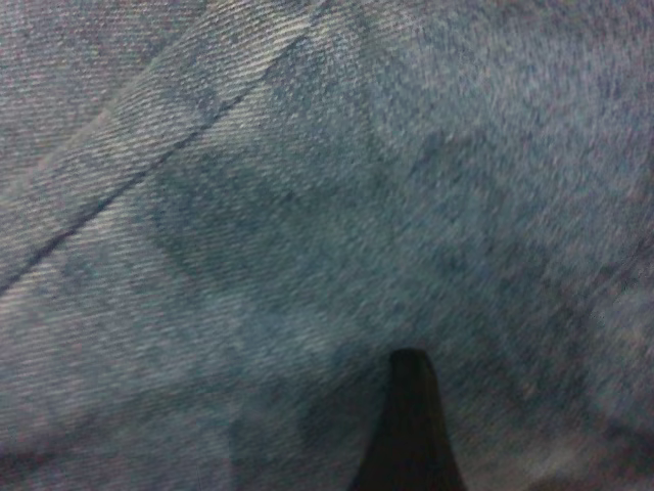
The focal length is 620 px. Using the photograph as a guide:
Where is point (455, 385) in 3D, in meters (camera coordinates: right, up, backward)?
(0.024, -0.026, -0.122)

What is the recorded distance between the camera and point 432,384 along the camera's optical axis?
0.11 metres

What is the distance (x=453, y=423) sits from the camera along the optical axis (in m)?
0.12

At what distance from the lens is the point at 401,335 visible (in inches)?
4.81

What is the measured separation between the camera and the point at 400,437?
94mm

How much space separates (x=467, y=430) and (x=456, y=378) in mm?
11

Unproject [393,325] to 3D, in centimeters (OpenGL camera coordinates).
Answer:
(1.2, -1.4, -12.2)

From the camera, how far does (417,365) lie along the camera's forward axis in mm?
117

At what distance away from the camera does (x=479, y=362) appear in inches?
4.80

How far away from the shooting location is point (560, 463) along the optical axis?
5.03 inches

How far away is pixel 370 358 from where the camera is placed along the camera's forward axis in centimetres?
12.3

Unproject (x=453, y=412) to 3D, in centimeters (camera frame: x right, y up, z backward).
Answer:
(2.4, -3.1, -12.3)

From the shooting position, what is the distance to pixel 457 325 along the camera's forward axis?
122 mm
